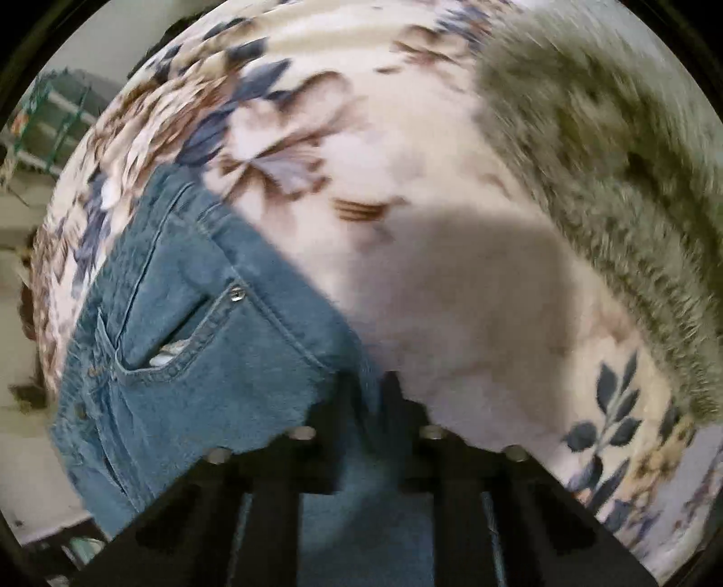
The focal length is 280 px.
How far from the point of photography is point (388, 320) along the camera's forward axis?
146 mm

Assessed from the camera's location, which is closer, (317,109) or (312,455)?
(312,455)

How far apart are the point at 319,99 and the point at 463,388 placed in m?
0.21

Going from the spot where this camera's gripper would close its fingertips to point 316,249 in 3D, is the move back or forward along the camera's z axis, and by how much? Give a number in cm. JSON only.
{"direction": "forward", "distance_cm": 2.2}

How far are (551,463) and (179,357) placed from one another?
24.6 cm

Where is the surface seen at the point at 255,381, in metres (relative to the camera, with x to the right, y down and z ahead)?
(-0.056, 0.040, 0.134)

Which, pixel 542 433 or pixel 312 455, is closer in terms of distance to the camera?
pixel 312 455

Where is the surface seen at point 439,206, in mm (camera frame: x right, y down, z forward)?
(43, -55, 144)

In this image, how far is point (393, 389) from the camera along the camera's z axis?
112 millimetres

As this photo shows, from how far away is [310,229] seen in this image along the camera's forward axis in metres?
0.15

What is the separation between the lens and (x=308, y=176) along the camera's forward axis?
0.506 ft

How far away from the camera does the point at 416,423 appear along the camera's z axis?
3.52 inches

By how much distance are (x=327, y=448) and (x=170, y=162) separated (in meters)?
0.25

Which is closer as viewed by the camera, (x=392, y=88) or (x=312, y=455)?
(x=312, y=455)

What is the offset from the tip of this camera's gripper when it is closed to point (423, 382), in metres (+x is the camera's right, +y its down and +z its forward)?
(0.033, 0.006, 0.012)

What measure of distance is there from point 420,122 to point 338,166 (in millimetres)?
61

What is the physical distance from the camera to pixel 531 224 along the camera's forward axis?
13.6 centimetres

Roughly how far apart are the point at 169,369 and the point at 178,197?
4.40 inches

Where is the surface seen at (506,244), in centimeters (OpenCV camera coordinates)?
(8.1, -3.4, 13.9)

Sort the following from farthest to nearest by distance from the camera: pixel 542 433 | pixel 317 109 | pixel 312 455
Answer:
pixel 317 109 > pixel 542 433 > pixel 312 455

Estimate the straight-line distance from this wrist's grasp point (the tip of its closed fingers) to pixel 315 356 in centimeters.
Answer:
2.5

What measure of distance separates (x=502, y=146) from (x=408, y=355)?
139 mm

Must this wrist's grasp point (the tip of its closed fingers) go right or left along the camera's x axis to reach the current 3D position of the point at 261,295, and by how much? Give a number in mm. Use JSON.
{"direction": "left", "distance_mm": 52}

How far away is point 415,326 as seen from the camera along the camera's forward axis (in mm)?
145

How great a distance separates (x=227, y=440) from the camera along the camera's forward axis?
0.436 ft

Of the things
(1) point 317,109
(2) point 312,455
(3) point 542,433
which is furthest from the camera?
(1) point 317,109

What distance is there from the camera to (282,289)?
0.14 metres
